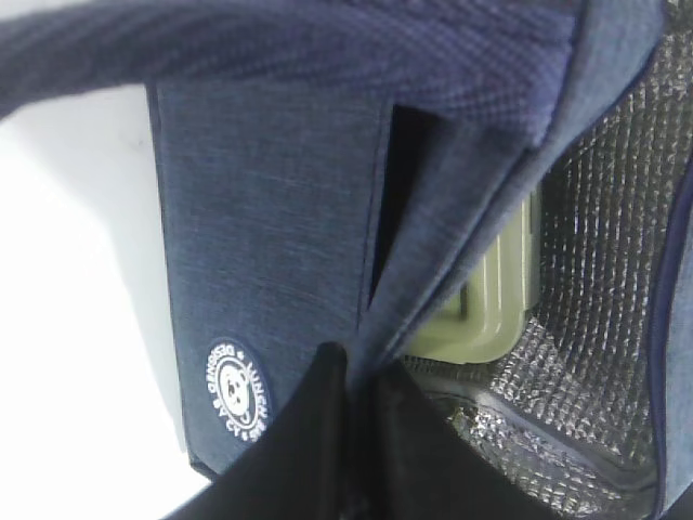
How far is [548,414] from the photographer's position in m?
0.258

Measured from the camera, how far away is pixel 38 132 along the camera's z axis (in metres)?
0.184

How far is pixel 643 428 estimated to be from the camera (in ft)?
0.778

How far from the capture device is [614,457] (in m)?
0.245

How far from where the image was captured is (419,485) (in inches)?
2.69

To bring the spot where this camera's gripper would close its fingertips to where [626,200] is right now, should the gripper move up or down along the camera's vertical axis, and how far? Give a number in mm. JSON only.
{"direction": "up", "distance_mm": 49}

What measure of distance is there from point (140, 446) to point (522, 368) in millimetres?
179

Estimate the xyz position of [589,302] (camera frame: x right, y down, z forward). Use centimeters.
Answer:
(11.0, 2.7, 24.2)

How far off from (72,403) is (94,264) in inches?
2.16

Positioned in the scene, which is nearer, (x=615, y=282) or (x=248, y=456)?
(x=248, y=456)

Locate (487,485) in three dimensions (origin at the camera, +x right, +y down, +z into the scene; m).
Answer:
(0.018, 0.031, 0.068)

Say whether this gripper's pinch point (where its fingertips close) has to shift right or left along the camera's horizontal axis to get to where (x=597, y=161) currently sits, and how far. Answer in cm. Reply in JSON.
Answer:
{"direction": "right", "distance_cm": 10.1}

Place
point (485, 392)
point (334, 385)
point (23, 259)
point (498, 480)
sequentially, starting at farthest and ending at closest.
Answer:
point (485, 392) > point (23, 259) > point (334, 385) > point (498, 480)

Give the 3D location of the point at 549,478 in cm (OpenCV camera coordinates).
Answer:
(9.6, 11.1, 25.4)

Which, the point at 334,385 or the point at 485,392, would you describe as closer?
the point at 334,385

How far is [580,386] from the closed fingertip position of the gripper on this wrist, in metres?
0.173

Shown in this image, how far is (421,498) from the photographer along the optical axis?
0.065 m

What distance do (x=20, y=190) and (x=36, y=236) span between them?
0.056 ft

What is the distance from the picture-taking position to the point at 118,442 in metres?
0.224

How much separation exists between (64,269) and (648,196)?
0.228 meters

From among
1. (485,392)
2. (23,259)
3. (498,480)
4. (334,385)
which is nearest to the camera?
(498,480)

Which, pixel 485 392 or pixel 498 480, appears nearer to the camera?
pixel 498 480

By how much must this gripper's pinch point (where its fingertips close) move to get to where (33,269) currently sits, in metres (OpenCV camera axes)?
(-0.114, -0.022, 0.070)

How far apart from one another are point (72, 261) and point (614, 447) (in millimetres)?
244

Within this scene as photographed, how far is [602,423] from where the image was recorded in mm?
246

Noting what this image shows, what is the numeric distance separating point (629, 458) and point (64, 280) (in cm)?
25.0

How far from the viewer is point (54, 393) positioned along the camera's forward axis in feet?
0.666
